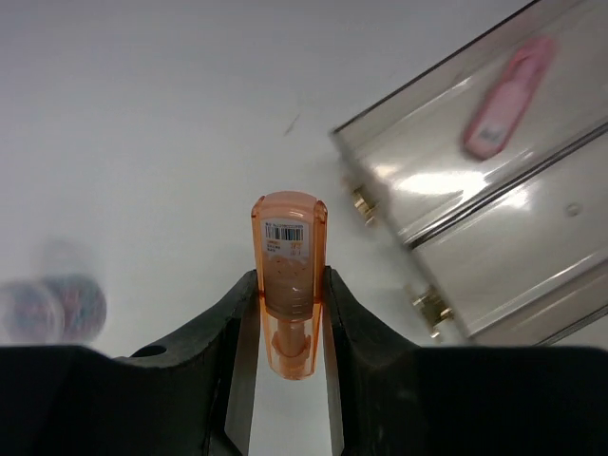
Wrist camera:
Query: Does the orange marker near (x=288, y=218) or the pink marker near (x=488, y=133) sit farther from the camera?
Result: The pink marker.
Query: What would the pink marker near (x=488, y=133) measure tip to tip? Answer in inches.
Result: 3.7 in.
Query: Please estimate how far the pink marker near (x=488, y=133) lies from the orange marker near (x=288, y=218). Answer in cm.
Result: 18.9 cm.
